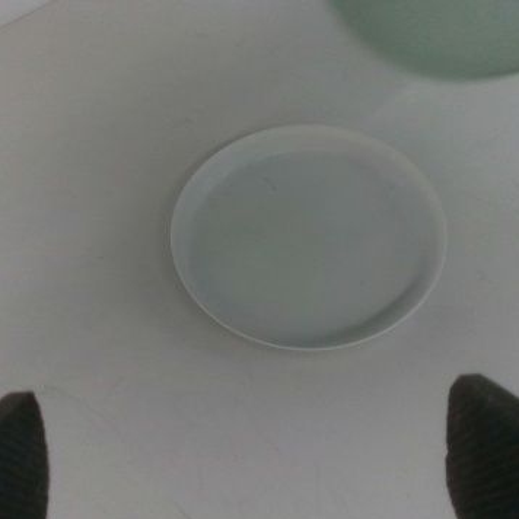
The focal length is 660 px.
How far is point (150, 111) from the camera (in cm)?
56.5
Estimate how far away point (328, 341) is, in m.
0.42
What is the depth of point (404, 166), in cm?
49.4
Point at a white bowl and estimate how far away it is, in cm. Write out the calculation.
Position in the image: (308, 238)
Opposite edges: (171, 237), (446, 237)
Size in pixels = 446 - 171 = 275 px
True size ≈ 19.0 cm
Distance from the camera = focal length * true size / size in pixels = 660 * 19.0 / 275 = 45.6 cm
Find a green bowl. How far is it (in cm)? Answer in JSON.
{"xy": [465, 35], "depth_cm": 38.4}
